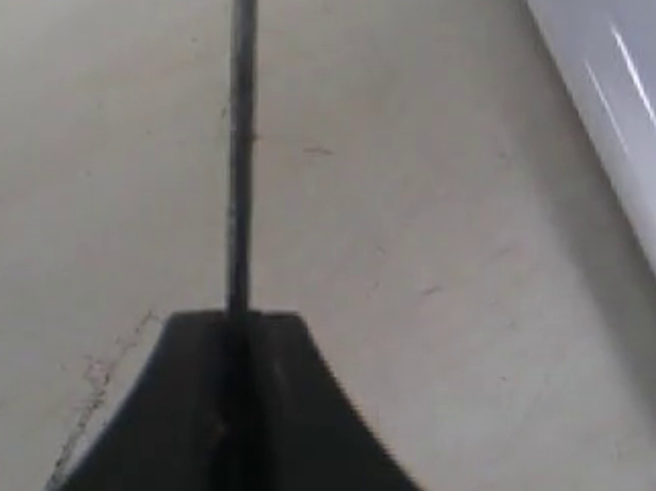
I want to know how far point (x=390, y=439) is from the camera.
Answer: 0.274 m
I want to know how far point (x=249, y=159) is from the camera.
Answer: 0.260 m
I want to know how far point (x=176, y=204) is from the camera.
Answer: 0.262 m
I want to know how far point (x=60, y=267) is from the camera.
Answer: 0.264 m
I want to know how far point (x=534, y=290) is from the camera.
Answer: 0.268 m
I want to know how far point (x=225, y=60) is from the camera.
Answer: 0.256 m
